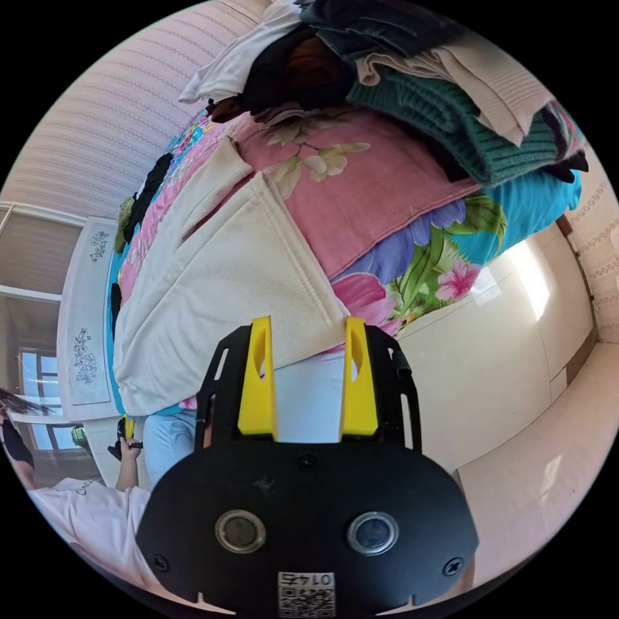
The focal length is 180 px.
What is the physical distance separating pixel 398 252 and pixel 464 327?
22.87 inches

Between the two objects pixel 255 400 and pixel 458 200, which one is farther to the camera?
pixel 458 200

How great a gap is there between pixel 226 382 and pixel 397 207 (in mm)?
186

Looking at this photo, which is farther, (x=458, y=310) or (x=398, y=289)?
(x=458, y=310)

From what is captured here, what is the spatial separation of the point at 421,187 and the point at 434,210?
0.081 ft

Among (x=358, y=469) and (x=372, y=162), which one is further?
(x=372, y=162)

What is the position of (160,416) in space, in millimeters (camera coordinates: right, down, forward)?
(-502, 349, 429)

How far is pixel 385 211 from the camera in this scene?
149mm

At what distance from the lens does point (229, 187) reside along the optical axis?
0.789ft

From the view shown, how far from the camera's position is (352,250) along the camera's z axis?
168 millimetres

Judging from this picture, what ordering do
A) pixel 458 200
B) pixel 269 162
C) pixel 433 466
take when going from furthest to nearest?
pixel 269 162, pixel 458 200, pixel 433 466

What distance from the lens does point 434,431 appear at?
1.593ft

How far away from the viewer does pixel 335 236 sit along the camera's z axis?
0.572 ft

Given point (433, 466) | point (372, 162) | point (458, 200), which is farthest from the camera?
point (372, 162)

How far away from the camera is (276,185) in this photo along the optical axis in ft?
0.707

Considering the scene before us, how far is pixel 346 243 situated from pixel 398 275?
0.060 m

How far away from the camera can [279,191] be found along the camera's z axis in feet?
0.691

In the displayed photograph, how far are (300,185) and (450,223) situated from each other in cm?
17.0

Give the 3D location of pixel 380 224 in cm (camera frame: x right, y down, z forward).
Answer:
(6.4, -7.8, 15.2)

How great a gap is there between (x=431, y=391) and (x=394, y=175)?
654 millimetres

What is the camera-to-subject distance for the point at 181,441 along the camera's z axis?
0.388m

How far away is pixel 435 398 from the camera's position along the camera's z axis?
0.507 meters

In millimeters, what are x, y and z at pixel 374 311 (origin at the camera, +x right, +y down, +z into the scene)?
(68, 2, 187)
